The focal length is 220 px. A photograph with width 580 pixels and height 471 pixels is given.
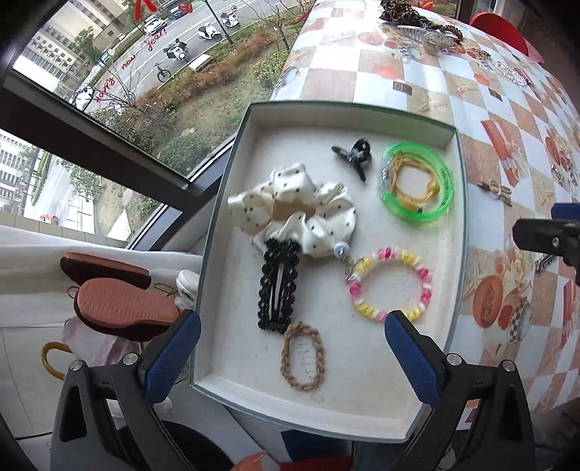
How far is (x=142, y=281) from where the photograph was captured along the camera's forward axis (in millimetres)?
452

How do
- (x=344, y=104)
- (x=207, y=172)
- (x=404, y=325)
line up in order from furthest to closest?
(x=207, y=172), (x=344, y=104), (x=404, y=325)

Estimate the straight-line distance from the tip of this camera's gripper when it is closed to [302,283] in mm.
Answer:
63

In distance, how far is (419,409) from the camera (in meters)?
0.130

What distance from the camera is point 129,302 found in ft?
1.043

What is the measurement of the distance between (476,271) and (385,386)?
140mm

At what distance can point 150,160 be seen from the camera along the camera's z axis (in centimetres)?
50.5

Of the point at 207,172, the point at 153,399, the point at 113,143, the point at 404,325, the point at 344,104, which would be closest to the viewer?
the point at 153,399

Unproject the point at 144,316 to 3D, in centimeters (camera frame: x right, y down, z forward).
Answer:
(-27.5, 12.7, 33.6)

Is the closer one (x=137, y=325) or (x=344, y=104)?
(x=344, y=104)

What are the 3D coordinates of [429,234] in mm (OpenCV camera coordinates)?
(123, -11, 175)

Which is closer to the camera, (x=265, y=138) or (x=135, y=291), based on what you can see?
(x=265, y=138)

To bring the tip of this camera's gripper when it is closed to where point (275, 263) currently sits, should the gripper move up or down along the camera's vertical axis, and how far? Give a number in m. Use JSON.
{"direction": "up", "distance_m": 0.022}

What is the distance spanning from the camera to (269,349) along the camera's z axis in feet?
0.628

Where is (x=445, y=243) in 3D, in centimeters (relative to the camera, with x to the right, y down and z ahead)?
(14.0, -0.4, 17.0)

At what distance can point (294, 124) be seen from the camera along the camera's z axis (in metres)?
0.217

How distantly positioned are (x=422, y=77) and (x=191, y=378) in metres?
0.452

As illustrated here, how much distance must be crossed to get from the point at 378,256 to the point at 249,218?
105mm

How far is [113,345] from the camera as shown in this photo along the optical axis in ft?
1.086

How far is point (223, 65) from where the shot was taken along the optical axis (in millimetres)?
1195

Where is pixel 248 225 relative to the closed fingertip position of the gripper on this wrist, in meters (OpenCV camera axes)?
(-0.035, -0.052, 0.042)

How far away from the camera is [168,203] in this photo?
0.618 m

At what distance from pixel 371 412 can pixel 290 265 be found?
0.165m

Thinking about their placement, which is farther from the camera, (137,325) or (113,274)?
(113,274)

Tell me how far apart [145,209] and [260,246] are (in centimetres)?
134.3

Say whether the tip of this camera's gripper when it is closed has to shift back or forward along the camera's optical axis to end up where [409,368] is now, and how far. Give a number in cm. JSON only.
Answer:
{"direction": "back", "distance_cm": 5.6}

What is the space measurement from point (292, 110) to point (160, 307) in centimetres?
42.7
